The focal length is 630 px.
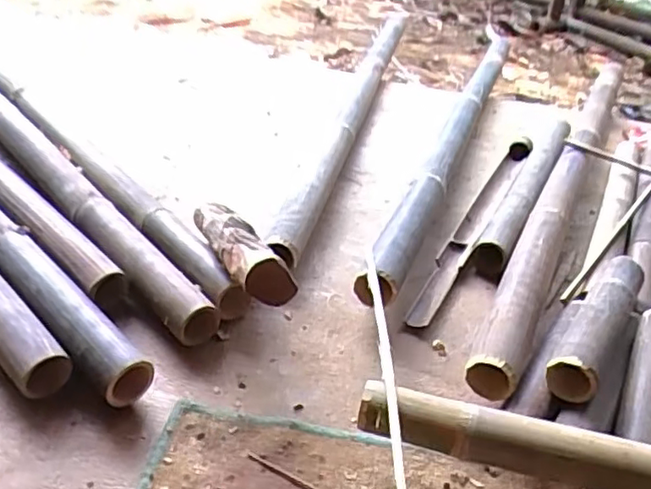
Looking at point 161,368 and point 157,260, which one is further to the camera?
point 157,260

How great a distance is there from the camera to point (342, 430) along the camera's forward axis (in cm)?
71.7

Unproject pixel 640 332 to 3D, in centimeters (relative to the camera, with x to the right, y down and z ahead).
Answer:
(39.4, 11.0, 78.9)

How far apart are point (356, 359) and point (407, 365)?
0.223ft

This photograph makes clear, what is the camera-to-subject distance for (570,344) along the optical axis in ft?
2.404

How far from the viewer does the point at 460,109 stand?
52.14 inches

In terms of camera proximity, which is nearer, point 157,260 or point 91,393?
point 91,393

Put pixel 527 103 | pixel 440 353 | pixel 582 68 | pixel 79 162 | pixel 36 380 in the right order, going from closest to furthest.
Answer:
1. pixel 36 380
2. pixel 440 353
3. pixel 79 162
4. pixel 527 103
5. pixel 582 68

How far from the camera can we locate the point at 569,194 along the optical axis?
1.074 m

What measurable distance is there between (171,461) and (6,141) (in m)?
0.736

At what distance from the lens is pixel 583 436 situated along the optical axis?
2.024ft

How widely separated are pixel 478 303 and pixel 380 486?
35.5 cm

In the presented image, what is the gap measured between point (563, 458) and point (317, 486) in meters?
0.246

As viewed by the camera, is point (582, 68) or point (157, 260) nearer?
point (157, 260)

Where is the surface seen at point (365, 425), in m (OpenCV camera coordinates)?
(0.042, 0.188, 0.657)

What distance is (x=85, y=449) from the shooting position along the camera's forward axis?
0.668 meters

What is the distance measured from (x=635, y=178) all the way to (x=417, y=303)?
558 mm

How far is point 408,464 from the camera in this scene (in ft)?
2.252

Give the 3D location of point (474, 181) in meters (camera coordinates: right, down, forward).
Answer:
(0.293, -0.124, 1.238)

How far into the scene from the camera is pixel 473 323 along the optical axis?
905 mm

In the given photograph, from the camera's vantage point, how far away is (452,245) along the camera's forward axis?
1.012 m

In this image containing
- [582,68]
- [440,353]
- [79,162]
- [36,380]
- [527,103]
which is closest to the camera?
[36,380]

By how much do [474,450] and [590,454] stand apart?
107mm
